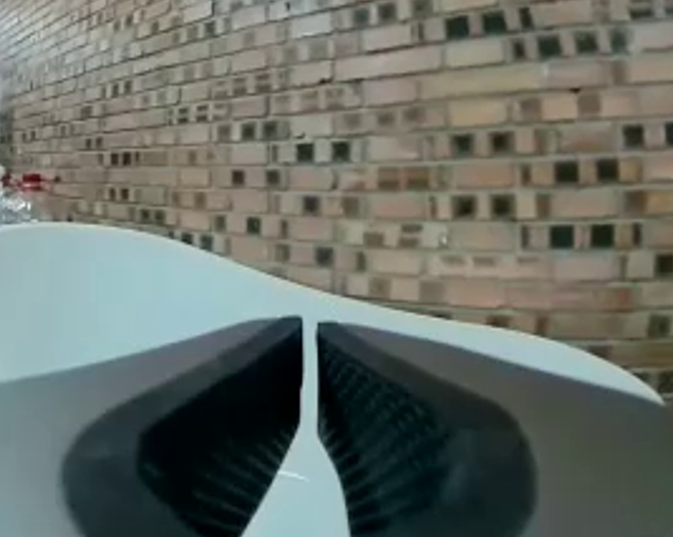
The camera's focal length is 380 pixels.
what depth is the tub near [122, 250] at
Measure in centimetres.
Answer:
100.7
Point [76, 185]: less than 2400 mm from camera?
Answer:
Yes
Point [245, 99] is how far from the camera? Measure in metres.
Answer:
0.896
